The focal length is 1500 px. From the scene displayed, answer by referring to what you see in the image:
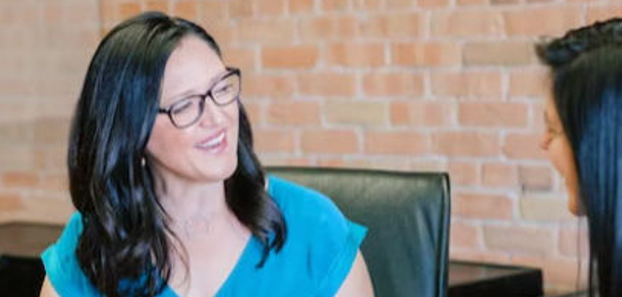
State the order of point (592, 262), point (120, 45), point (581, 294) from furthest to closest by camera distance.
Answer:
point (581, 294)
point (120, 45)
point (592, 262)

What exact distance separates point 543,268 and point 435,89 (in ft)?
1.68

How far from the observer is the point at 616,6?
339cm

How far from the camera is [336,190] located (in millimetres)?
2544

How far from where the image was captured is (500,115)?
11.8 ft

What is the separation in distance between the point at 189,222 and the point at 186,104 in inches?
9.0

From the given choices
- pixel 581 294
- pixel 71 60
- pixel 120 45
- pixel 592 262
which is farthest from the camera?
pixel 71 60

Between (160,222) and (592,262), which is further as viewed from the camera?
(160,222)

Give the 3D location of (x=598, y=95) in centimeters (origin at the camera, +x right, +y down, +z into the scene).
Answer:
(28, -5, 147)

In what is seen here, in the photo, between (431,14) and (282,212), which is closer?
(282,212)

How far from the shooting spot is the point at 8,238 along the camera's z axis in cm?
430

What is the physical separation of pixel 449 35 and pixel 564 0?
1.06 feet

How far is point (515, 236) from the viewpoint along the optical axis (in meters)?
3.61

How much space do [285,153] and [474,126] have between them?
61 cm

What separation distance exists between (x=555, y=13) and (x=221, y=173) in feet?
4.86

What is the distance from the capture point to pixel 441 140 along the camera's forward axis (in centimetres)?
370

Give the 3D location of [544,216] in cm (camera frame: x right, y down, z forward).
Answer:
(55, 16, 356)

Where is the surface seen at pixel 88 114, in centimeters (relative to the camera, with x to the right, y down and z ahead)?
(-33, -5, 223)

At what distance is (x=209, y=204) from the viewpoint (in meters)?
2.35

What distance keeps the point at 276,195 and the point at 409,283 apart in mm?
267

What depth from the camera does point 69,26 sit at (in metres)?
4.46

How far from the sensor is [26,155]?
4.63 meters
